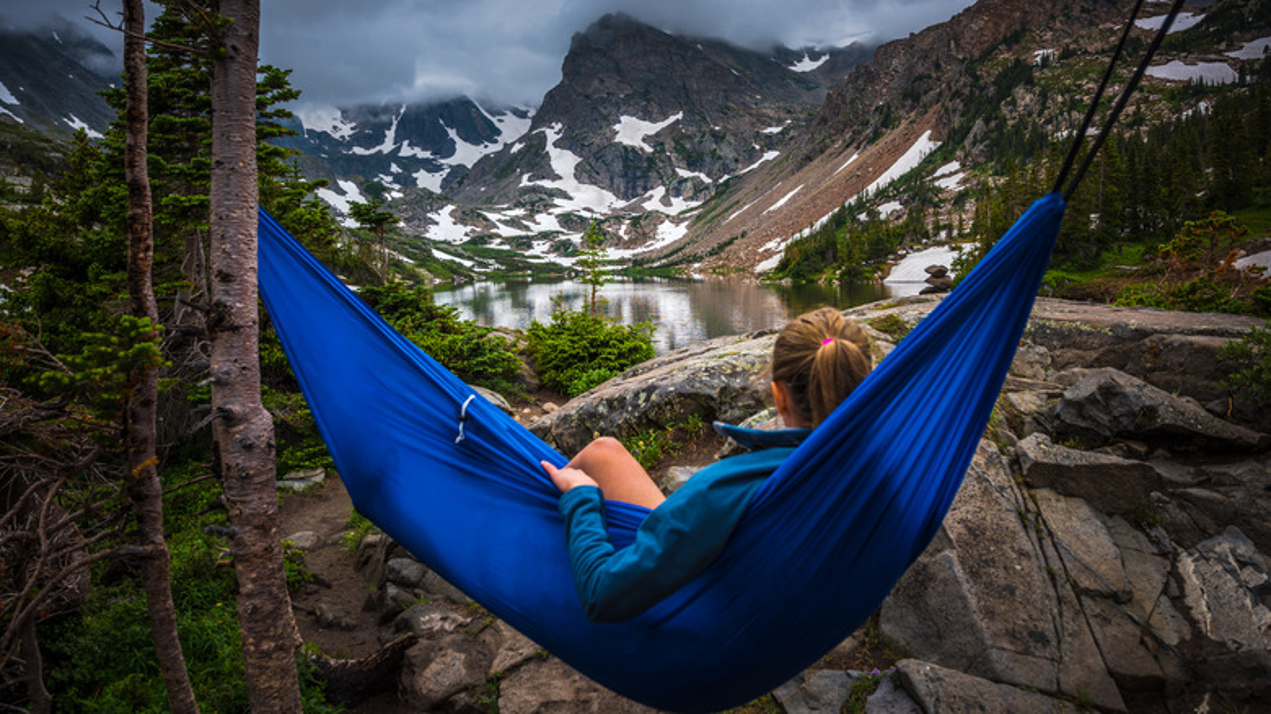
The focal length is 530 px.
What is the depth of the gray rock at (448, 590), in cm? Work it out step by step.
Edge pixels: (424, 573), (470, 604)
Physical size ≈ 40.8 cm
Size in pixels = √((470 − 424)² + (604 − 573)²) = 55 px
Distance = focal length × physical size / size in pixels = 530 × 40.8 / 55 = 393.2 cm
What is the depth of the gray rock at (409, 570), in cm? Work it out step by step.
Edge pixels: (385, 570), (427, 570)
Physical size ≈ 32.1 cm
Size in pixels = 427 − 385 = 42 px
Distance = focal length × physical size / size in pixels = 530 × 32.1 / 42 = 405.1 cm
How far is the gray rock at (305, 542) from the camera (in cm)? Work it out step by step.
Edge pixels: (284, 540), (322, 540)
Physical size ≈ 36.3 cm
Size in pixels = 322 − 284 = 38 px
Distance = focal length × physical size / size in pixels = 530 × 36.3 / 38 = 506.3 cm
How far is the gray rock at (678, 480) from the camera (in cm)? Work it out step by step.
Edge pixels: (666, 495), (699, 466)
Physical size ≈ 34.0 cm
Size in pixels = √((699 − 666)² + (495 − 466)²) = 44 px
Distance = focal length × physical size / size in pixels = 530 × 34.0 / 44 = 409.5 cm
